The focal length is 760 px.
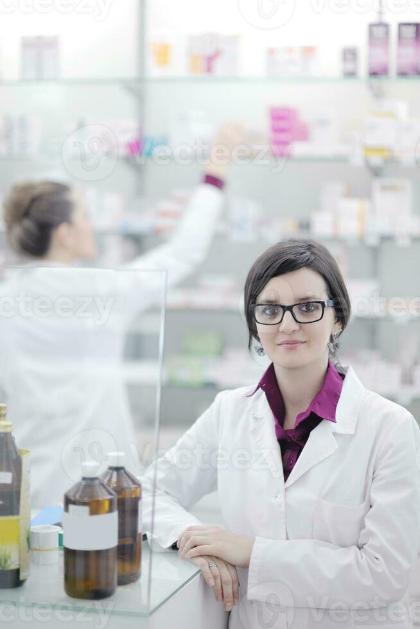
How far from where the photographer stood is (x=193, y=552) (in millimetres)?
1452

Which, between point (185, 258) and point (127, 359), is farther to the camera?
point (185, 258)

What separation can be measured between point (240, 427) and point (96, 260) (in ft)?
8.64

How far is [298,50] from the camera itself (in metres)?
3.77

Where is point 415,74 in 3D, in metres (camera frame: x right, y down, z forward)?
(0.99, -1.15, 3.65)

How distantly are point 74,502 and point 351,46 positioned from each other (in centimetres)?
324

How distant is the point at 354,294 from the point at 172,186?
1.32 meters

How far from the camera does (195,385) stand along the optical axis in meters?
3.84

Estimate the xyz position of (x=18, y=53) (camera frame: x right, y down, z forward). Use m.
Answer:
(-1.11, -1.52, 4.42)

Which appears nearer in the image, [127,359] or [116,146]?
[127,359]

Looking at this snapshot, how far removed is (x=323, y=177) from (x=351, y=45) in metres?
0.69

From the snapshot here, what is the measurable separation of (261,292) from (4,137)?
2.92 metres

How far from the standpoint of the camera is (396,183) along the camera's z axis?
3697mm

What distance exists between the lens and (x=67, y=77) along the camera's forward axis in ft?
14.6

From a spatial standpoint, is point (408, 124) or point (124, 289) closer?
point (124, 289)

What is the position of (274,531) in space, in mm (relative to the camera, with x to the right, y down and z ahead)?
(129, 434, 1513)

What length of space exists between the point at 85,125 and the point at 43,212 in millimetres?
1476

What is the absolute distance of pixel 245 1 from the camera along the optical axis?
4.17m

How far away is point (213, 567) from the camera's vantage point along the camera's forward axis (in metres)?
1.44

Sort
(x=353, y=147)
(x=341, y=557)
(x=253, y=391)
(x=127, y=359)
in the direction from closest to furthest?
(x=341, y=557) < (x=253, y=391) < (x=127, y=359) < (x=353, y=147)

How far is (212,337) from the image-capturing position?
13.3ft

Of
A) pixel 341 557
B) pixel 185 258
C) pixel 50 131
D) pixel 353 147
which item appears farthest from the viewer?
pixel 50 131

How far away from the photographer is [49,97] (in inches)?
175
